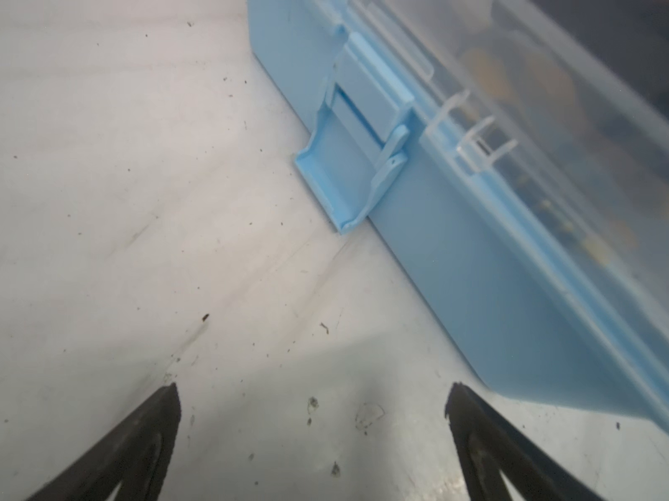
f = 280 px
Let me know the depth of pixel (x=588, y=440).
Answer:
140 mm.
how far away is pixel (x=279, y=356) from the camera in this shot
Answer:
121 mm.
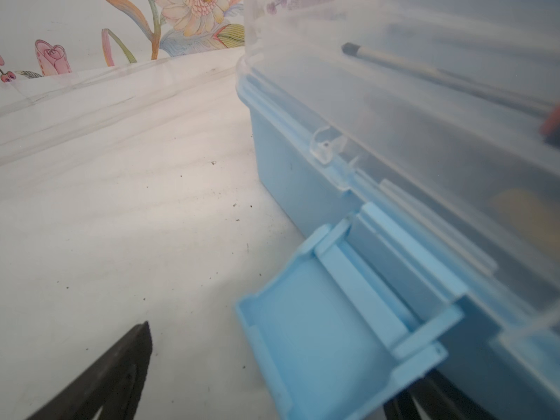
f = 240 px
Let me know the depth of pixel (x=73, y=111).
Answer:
265 mm.
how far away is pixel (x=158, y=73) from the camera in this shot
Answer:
327 mm.
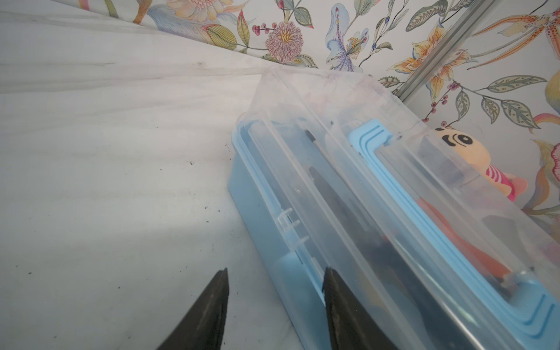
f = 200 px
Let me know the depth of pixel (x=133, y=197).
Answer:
172 mm.
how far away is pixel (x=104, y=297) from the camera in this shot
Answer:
130 mm.
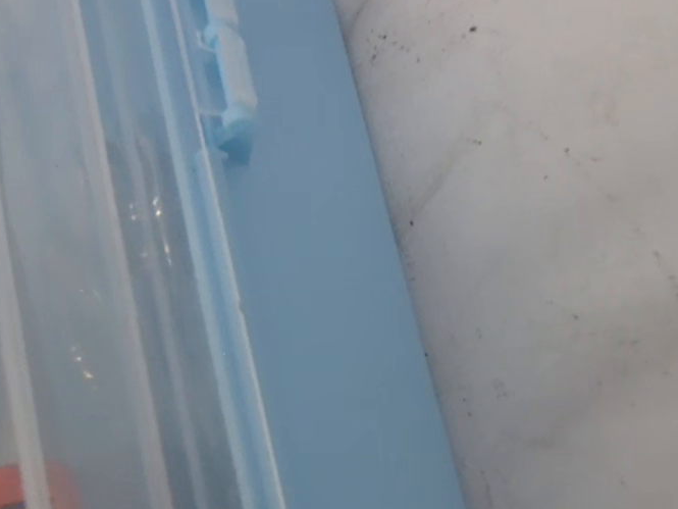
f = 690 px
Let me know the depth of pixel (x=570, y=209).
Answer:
150 mm.
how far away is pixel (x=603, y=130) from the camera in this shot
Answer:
147 mm.
